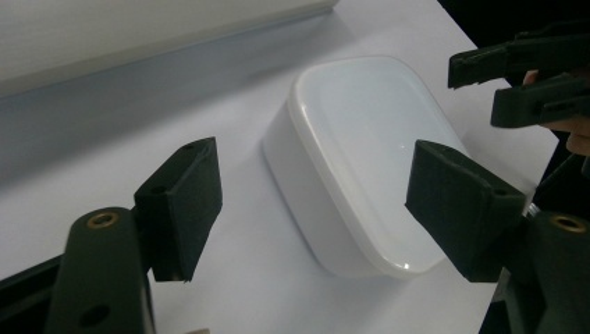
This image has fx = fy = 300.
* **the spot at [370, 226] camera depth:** 14.1 cm
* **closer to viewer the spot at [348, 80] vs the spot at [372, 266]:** The spot at [372, 266]
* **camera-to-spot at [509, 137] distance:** 37.6 cm
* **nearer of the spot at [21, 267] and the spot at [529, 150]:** The spot at [21, 267]
